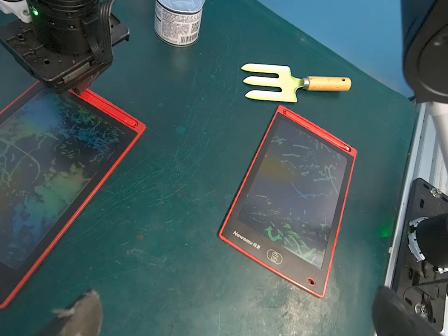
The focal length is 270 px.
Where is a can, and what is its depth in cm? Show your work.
Position in the image: (178, 11)
Edge pixels: (155, 7), (202, 14)
Size in pixels = sqrt((202 - 155)^2 + (14 - 7)^2) = 48 px
Actual size: about 6.8 cm
Depth = focal length * actual size / size in pixels = 270 * 6.8 / 48 = 38.2 cm
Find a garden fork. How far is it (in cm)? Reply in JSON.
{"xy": [273, 83], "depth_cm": 44.7}
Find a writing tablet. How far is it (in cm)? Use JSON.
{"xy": [13, 182], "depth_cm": 28.6}
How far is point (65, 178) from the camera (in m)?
0.302
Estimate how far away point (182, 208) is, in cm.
32.3
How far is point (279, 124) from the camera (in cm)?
41.7
